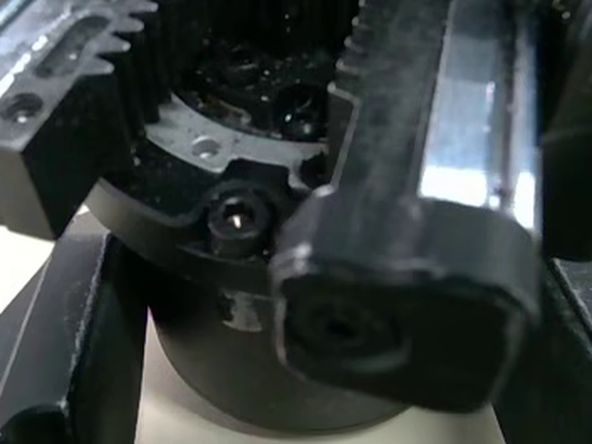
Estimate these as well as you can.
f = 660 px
Question: For this photo, is the spot at column 250, row 436 or the spot at column 46, row 374 closer to the camera?
Answer: spot at column 46, row 374

Question: Let me check the distance from the spot at column 244, row 302 to the spot at column 150, row 307. [centimetres] Roughly is fine. Just the number.
Answer: 2

Question: what is distance of the spot at column 86, row 377 to the camera
[centimetres] Roughly is fine. Just the number.
Answer: 6

Question: From the camera, how far is the spot at column 207, row 401 in centimetres? Roughly is fine. Just the number.
Answer: 9

Question: Is the spot at column 150, row 307 farther from the camera than the spot at column 47, row 201, or is it the other way around?
Answer: spot at column 150, row 307

